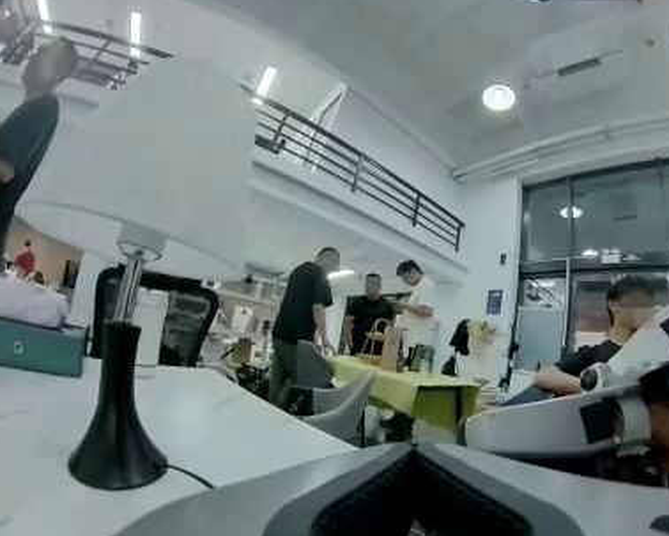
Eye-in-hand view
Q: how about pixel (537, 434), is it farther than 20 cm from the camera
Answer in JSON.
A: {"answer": false}
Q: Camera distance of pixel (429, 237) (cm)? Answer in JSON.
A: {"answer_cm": 437.9}
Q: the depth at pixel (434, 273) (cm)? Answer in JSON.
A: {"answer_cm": 475.3}
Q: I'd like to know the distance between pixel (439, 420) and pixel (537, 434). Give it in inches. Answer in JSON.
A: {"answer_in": 67.0}
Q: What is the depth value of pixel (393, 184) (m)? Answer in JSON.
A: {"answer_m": 4.442}
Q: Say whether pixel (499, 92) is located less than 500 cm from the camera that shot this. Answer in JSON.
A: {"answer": true}
